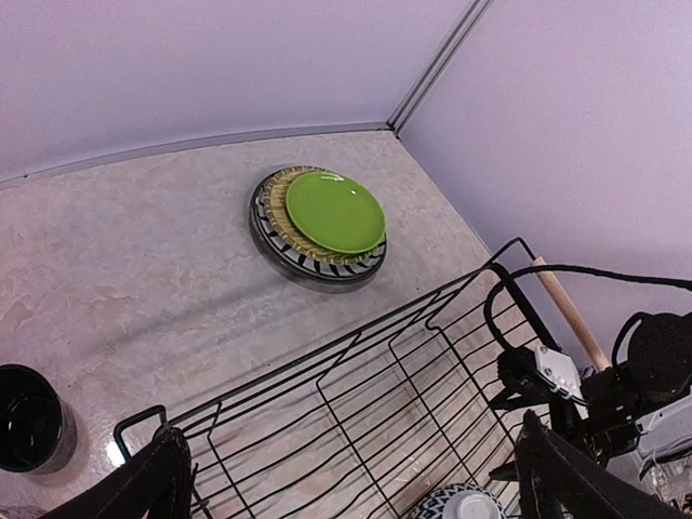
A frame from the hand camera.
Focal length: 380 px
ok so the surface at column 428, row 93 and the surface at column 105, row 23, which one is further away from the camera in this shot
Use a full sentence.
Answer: Between the surface at column 105, row 23 and the surface at column 428, row 93, the one that lies farther from the camera is the surface at column 428, row 93.
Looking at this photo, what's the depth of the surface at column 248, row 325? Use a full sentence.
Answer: The surface at column 248, row 325 has a depth from the camera of 0.433 m.
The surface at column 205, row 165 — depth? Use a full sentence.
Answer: From the lens, the surface at column 205, row 165 is about 0.543 m away.
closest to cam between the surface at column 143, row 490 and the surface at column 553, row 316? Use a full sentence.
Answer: Of the two, the surface at column 143, row 490 and the surface at column 553, row 316, the one nearest the camera is the surface at column 143, row 490.
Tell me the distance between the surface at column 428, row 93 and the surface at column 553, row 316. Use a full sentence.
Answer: The Euclidean distance from the surface at column 428, row 93 to the surface at column 553, row 316 measures 0.573 m.
